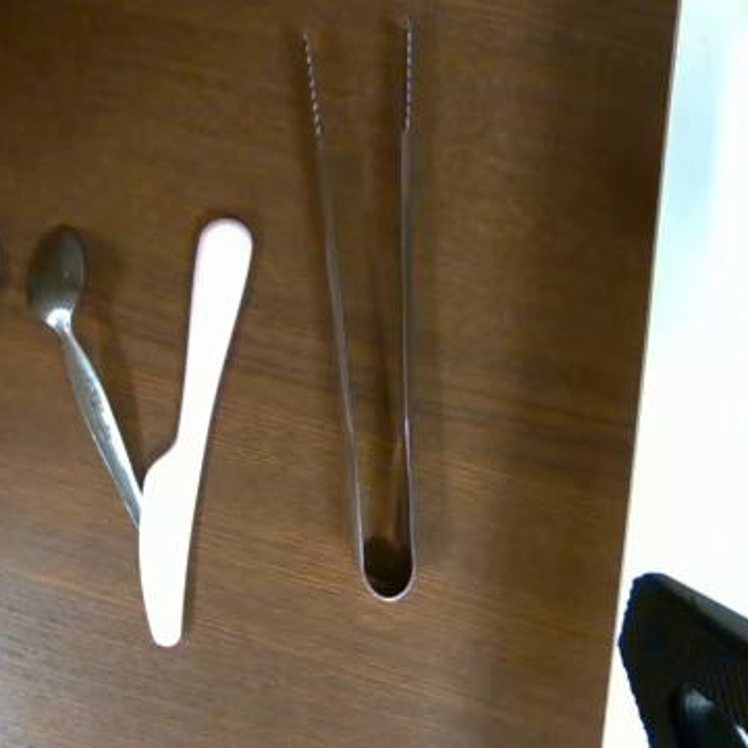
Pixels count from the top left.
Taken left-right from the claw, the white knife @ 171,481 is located 5.6 cm to the left.
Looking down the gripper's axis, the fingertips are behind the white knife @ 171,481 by 15.9 cm.
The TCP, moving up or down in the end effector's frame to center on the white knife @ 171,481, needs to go 8.9 cm down.
